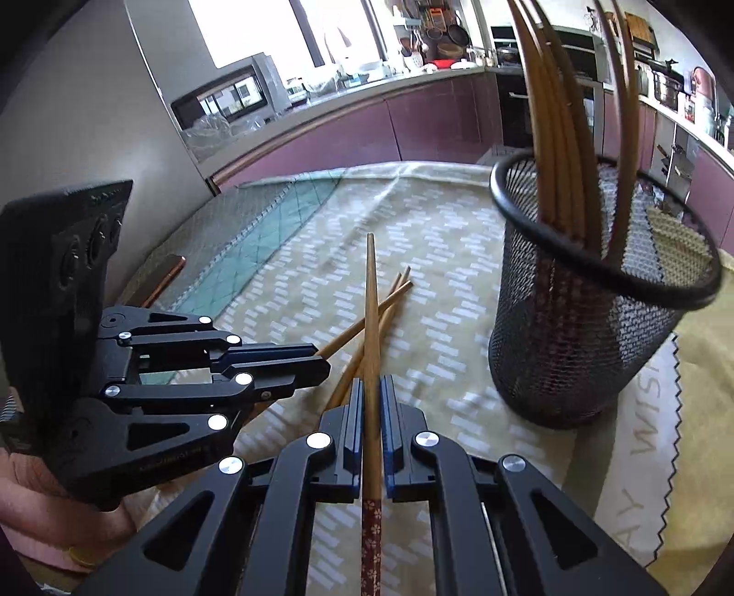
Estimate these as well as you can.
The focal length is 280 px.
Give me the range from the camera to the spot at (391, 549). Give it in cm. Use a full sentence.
The spot at (391, 549) has a depth from the camera of 9.3 cm.
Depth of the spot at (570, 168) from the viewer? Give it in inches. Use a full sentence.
The spot at (570, 168) lies at roughly 3.0 in from the camera.
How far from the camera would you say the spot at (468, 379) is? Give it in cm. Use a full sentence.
Measured from the camera, the spot at (468, 379) is 13.7 cm away.
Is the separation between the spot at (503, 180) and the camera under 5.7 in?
yep
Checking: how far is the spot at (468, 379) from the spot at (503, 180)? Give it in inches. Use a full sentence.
As the crow flies, the spot at (468, 379) to the spot at (503, 180) is 3.9 in.
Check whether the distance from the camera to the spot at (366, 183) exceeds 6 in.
yep
